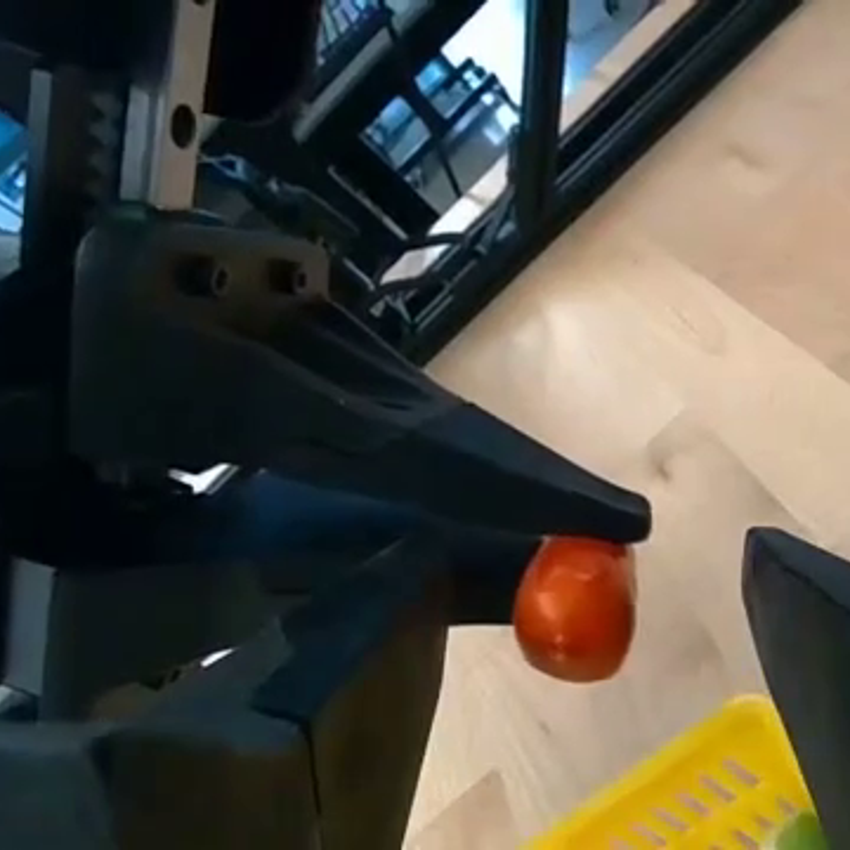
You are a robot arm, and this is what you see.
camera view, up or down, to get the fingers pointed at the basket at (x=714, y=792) Down
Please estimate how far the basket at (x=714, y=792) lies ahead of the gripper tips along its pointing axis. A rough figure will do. Roughly 4 cm
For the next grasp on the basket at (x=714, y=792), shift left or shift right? Right
